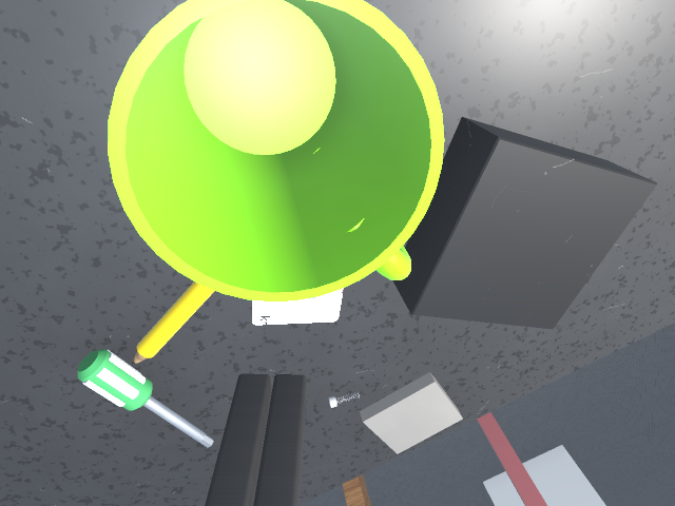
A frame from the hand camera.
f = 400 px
Prompt: Give the depth of the mug at <276, 144> relative to the camera. Use mm.
Response: 187

Prompt: Depth comparison between the screwdriver at <130, 389> and the tile at <411, 413>: which is farther?
Response: tile

Prompt: What distance is the box at <515, 228> from the camera at? Use mm.
Response: 202

Prompt: From this vantage point, how far off is point <175, 172>? Use mm.
Response: 115

